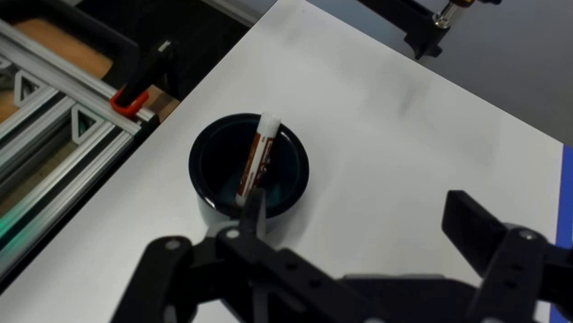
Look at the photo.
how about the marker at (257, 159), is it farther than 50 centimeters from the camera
No.
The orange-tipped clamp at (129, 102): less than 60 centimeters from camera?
Yes.
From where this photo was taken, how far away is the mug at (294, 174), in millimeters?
319 millimeters from the camera.
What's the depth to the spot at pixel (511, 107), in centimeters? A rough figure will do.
117 centimeters.
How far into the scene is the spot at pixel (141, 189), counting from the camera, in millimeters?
Depth: 356 millimeters.
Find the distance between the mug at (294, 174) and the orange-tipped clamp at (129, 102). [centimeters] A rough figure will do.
It comes to 21 centimeters.
